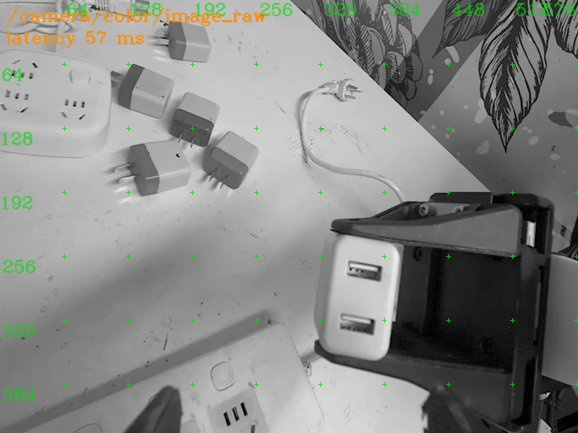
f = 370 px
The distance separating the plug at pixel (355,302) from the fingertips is 4.6 cm.
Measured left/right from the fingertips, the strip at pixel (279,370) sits 1.5 cm left.
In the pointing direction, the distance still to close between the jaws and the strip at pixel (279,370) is 13.0 cm.
